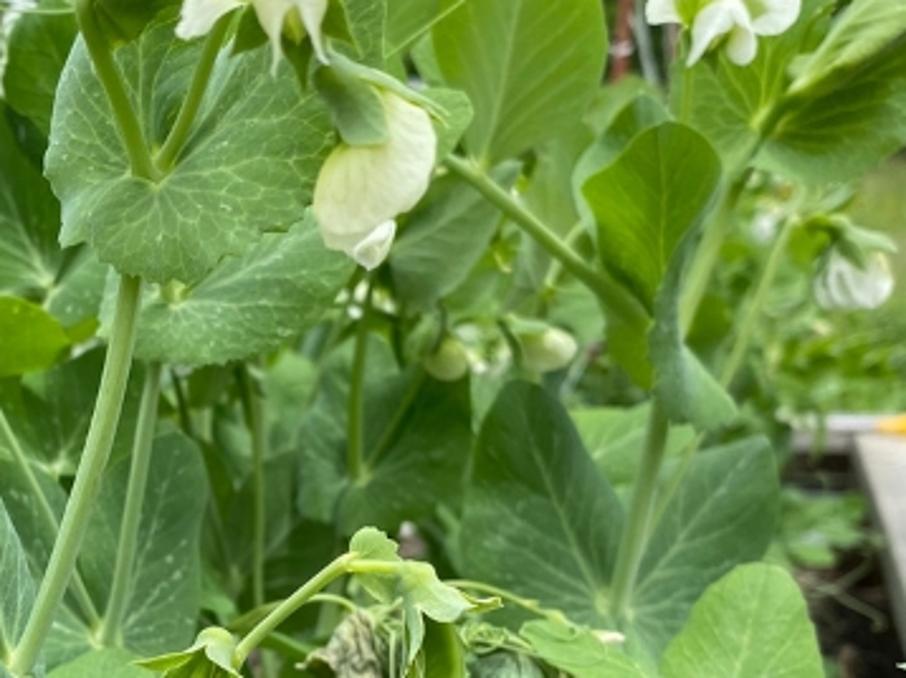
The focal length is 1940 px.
How far does the green stem at (82, 481) lie from the point of view of this shot, in millimeters? Reply in plain English.
Depth: 337 mm.

